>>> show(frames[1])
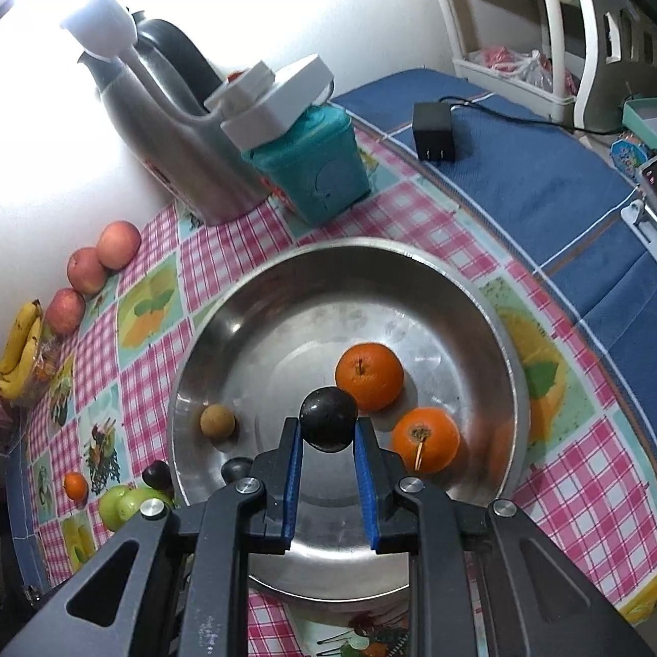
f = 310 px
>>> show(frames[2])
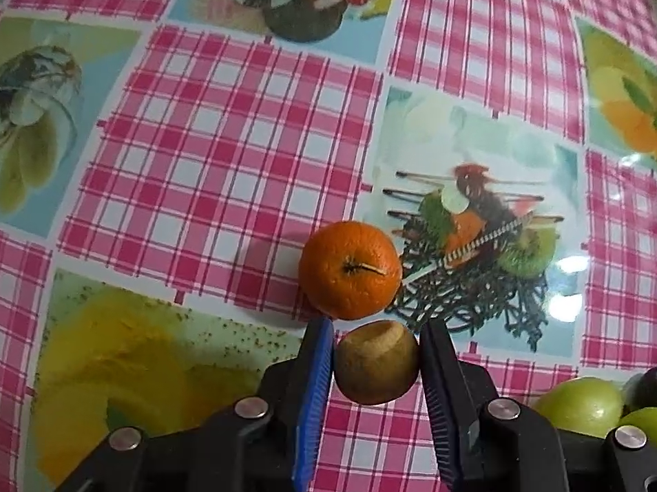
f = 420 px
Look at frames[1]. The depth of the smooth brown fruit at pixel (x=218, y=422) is 8 in.
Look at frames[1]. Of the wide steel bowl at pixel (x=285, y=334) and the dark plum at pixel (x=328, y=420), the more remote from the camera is the wide steel bowl.
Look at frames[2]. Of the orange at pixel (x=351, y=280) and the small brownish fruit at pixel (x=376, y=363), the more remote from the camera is the orange.
